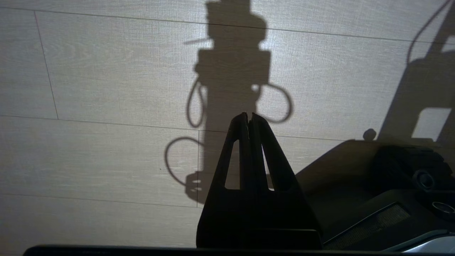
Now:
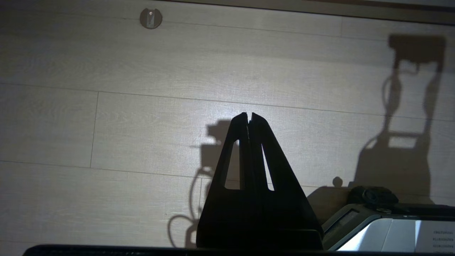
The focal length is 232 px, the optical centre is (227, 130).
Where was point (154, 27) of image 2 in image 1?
out of view
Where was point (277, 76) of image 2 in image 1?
out of view
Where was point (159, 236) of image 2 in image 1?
[156, 190]
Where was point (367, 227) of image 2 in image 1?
[424, 244]
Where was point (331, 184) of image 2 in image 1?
[361, 137]
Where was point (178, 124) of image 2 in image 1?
[162, 60]
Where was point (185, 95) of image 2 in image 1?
[167, 15]
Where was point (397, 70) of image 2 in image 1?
out of view
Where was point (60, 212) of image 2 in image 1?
[39, 166]
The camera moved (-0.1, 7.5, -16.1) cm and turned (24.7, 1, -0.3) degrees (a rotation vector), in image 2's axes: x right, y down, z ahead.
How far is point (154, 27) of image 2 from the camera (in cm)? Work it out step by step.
Same point in image 1: out of view, so can't triangulate
Estimated depth ≈ 59.9 cm
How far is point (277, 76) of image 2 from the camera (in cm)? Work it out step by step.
Same point in image 1: out of view, so can't triangulate
Estimated depth ≈ 59.6 cm
